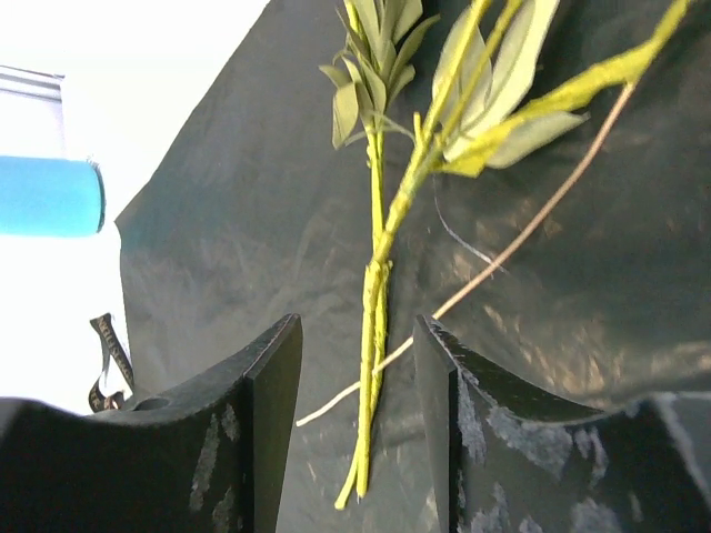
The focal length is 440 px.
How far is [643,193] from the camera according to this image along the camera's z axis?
141mm

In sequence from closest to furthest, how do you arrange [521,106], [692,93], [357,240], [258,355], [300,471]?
[258,355], [692,93], [521,106], [357,240], [300,471]

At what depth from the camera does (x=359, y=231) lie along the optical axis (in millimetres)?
232

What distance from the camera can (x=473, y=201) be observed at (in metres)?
0.18

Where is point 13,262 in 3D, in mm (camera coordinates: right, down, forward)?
(-515, -13, 640)

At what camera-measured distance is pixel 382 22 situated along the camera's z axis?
17.6cm

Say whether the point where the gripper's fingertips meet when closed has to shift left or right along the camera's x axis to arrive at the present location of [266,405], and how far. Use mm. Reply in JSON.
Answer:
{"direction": "left", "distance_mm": 19}

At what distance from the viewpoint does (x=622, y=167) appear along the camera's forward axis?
14.4 cm

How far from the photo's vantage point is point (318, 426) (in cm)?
26.7

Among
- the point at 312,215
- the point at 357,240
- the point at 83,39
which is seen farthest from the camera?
the point at 83,39

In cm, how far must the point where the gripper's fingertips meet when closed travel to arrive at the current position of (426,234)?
7.2

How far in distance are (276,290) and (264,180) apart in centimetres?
7.4

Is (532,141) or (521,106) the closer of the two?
(532,141)

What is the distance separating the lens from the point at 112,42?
0.48 meters

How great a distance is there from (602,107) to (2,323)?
78.0 centimetres

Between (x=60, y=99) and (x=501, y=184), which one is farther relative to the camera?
(x=60, y=99)

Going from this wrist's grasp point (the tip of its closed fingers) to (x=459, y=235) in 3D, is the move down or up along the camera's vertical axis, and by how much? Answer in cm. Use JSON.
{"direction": "up", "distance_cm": 3.5}

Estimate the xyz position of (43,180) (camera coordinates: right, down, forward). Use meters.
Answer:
(-0.357, -0.103, 0.486)

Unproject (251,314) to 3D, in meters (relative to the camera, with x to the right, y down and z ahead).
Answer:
(-0.077, 0.031, 0.311)

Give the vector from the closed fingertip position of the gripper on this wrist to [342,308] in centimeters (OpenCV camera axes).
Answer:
(-0.8, 0.1, 9.6)

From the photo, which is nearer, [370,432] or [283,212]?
[370,432]

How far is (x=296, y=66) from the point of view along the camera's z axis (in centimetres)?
26.1

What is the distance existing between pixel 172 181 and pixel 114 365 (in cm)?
28.9

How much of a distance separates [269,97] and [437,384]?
0.769ft

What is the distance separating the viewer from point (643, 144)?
140 millimetres

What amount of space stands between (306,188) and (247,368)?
180 millimetres

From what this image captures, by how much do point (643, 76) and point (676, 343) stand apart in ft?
0.28
